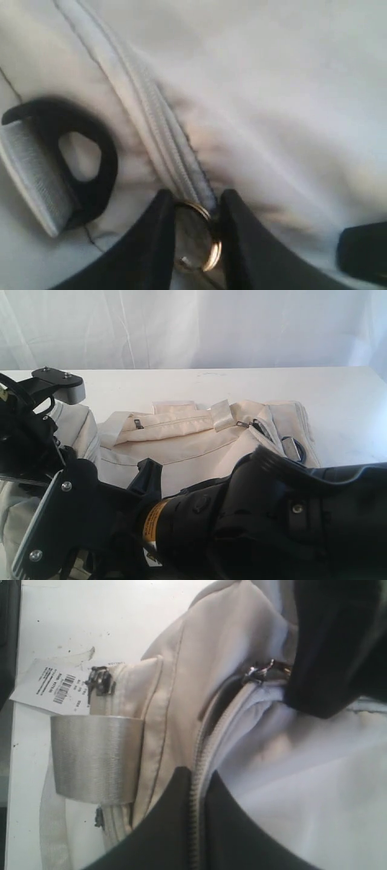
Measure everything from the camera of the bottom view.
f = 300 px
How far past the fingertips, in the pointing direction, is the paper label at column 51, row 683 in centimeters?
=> Only counting the approach direction, the paper label at column 51, row 683 is forward of the fingertip plane by 17.3 centimetres.
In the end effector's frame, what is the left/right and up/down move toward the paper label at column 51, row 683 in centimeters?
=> In its own frame, the gripper should go toward the paper label at column 51, row 683 by 13.2 centimetres to the left and 0.1 centimetres up.
